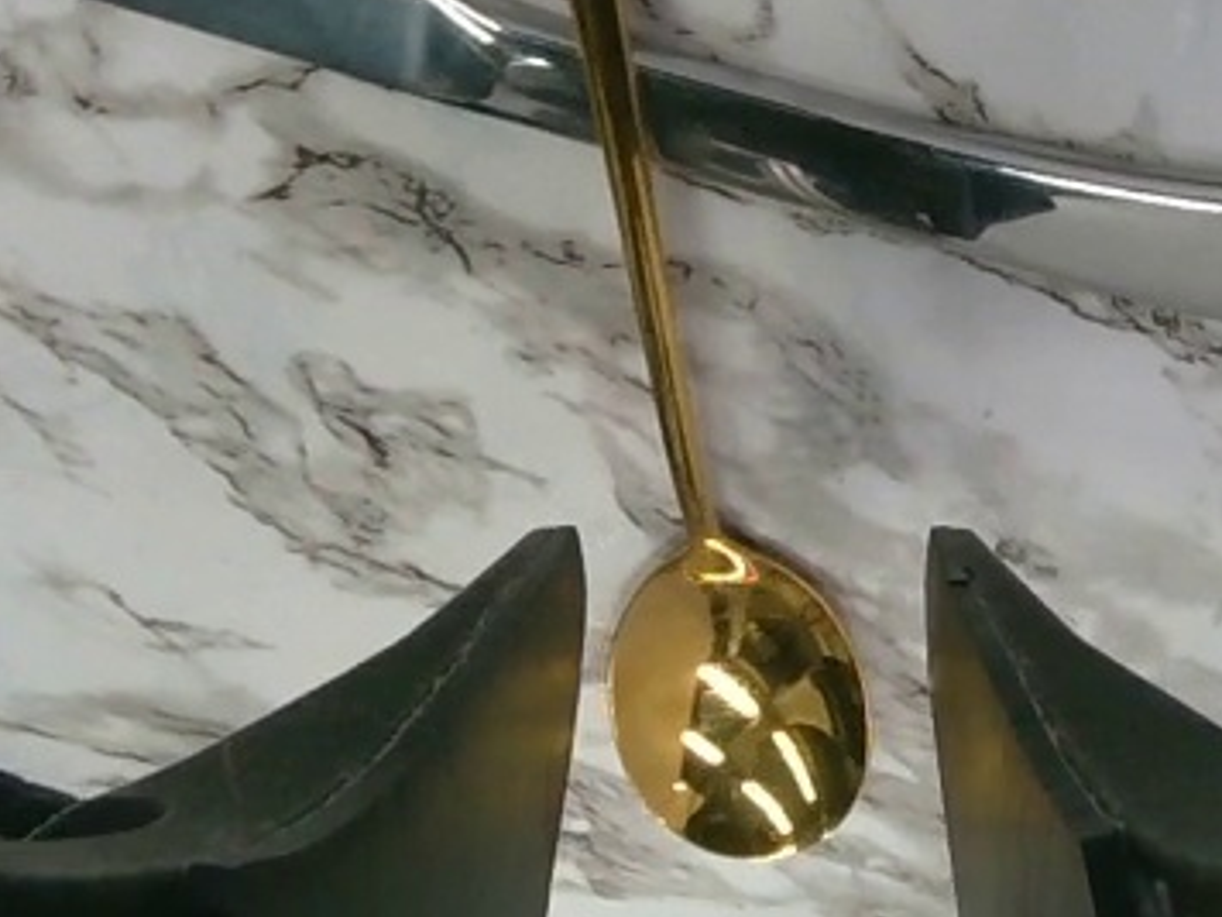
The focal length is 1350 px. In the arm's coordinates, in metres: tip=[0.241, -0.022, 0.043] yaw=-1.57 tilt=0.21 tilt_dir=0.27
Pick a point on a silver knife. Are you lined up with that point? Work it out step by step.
Silver knife: at (1072, 207)
Spot straight below the gripper: (771, 379)
Offset right in the picture ≈ 0.035 m
Offset up in the picture ≈ 0.028 m
Picture right, in the arm's axes = (cos(yaw), sin(yaw)) = (cos(-1.57), sin(-1.57)) = (0.001, -1.000)
Picture up, in the arm's axes = (-sin(yaw), cos(yaw)) = (1.000, 0.001)
Move = offset right * picture right + offset up * picture up = 0.035 * (0.001, -1.000) + 0.028 * (1.000, 0.001) = (0.028, -0.035) m
New position = tip + move = (0.241, -0.022) + (0.028, -0.035) = (0.269, -0.057) m
Distance to move = sqrt(0.028^2 + (-0.035)^2) = 0.045 m
Lined up (within 0.02 m)? 0.045 >= 0.02, so no
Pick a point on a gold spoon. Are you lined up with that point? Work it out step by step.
Gold spoon: at (736, 702)
Spot straight below the gripper: (771, 379)
Offset right in the picture ≈ -0.005 m
Offset up in the picture ≈ -0.047 m
Picture right, in the arm's axes = (cos(yaw), sin(yaw)) = (cos(-1.57), sin(-1.57)) = (0.001, -1.000)
Picture up, in the arm's axes = (-sin(yaw), cos(yaw)) = (1.000, 0.001)
Move = offset right * picture right + offset up * picture up = -0.005 * (0.001, -1.000) + (-0.047) * (1.000, 0.001) = (-0.047, 0.005) m
New position = tip + move = (0.241, -0.022) + (-0.047, 0.005) = (0.194, -0.017) m
Distance to move = sqrt((-0.047)^2 + 0.005^2) = 0.047 m
Lined up (within 0.02 m)? 0.047 >= 0.02, so no
